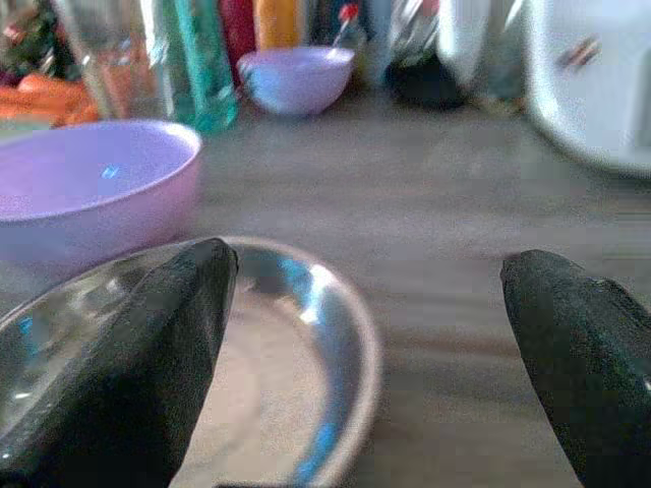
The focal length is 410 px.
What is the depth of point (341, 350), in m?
0.15
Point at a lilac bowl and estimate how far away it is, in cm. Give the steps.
Position in the image: (272, 80)
Edge pixels: (243, 80), (348, 80)
Size in the image = 348 − 243 = 105 px
Actual size ≈ 11.8 cm
Depth = focal length × actual size / size in the image = 410 × 11.8 / 105 = 46.1 cm
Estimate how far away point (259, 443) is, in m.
0.14
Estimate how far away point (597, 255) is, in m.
0.24
